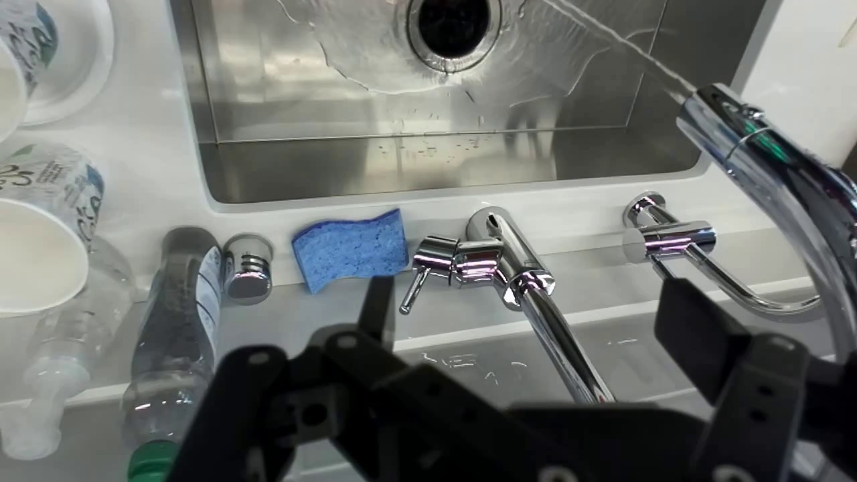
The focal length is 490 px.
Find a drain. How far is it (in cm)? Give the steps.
Position in the image: (453, 25)
Opposite edges: (409, 36), (497, 36)
Size in the image = 497 - 409 = 88 px
Real size ≈ 11.0 cm
Distance = focal length × real size / size in the image = 490 × 11.0 / 88 = 61.2 cm
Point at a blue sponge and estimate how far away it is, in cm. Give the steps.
Position in the image: (343, 248)
Opposite edges: (298, 262), (404, 237)
Size in the image = √((404 - 298)² + (262 - 237)²) = 109 px
Real size ≈ 10.6 cm
Distance = focal length × real size / size in the image = 490 × 10.6 / 109 = 47.7 cm
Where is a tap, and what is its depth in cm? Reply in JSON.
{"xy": [492, 260], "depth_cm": 46.8}
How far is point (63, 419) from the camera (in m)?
0.383
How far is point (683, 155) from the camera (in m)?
0.624
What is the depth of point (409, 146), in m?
0.630
